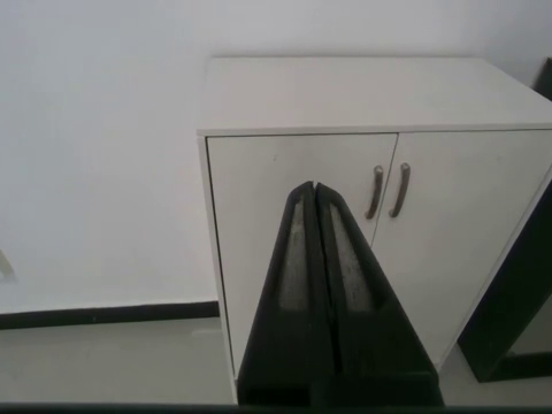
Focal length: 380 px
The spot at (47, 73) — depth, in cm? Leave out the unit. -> 56.7
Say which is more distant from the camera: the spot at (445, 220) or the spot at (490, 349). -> spot at (490, 349)
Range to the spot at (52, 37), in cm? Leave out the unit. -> 53.9
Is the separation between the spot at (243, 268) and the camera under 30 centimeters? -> Nope
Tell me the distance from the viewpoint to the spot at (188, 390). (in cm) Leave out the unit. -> 83.6
